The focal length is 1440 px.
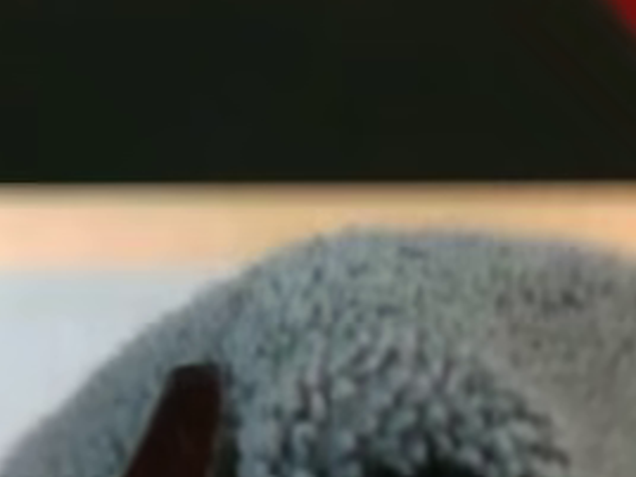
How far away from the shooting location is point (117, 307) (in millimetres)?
574

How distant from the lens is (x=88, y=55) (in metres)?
0.718

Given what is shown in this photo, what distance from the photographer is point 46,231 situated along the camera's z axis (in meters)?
0.607

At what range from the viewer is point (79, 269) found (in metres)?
0.591

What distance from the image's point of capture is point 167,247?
0.585 m
